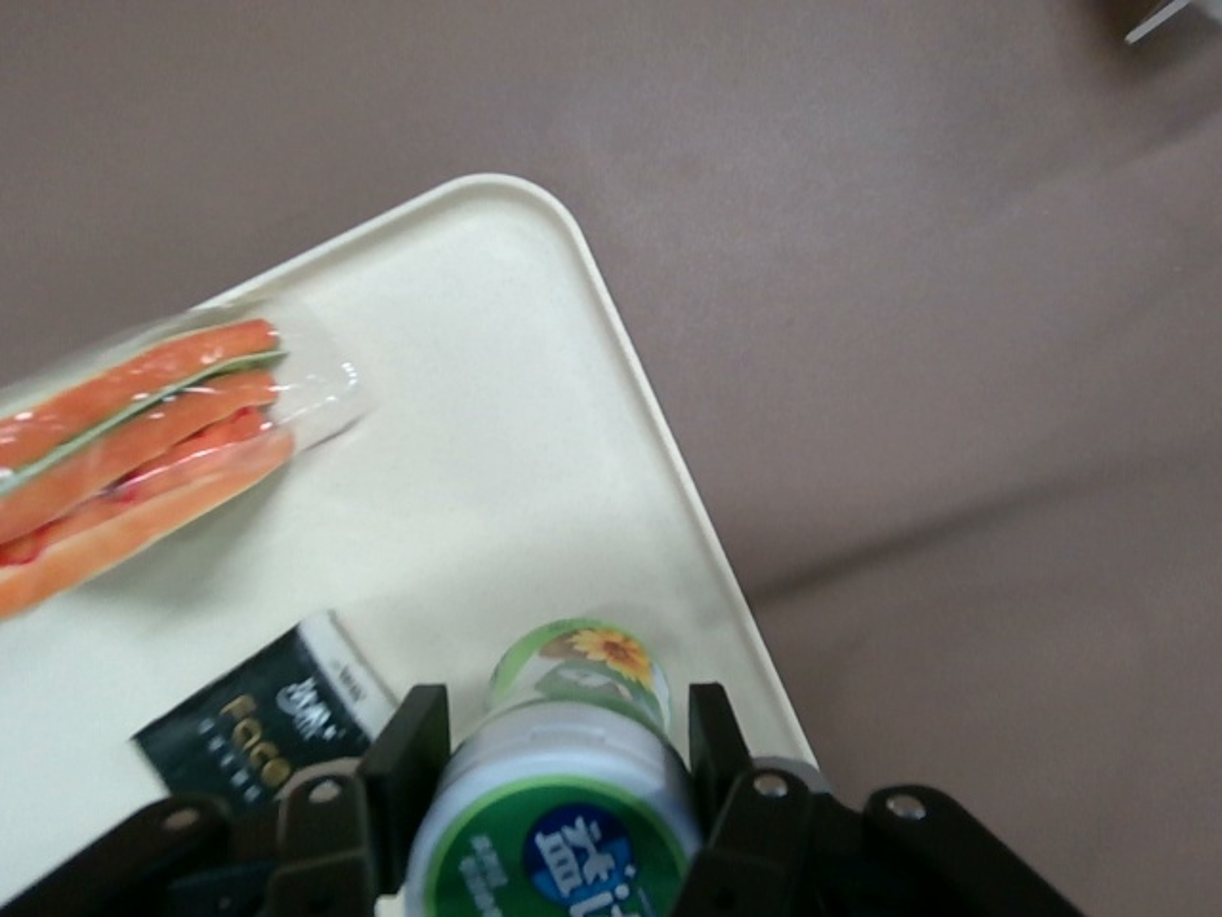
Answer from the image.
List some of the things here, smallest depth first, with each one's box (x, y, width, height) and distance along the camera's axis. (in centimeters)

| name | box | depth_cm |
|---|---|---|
| packaged sandwich | [0, 302, 363, 313] | 19.7 |
| black coffee packet | [134, 613, 261, 199] | 24.3 |
| white tray | [0, 176, 813, 726] | 25.8 |

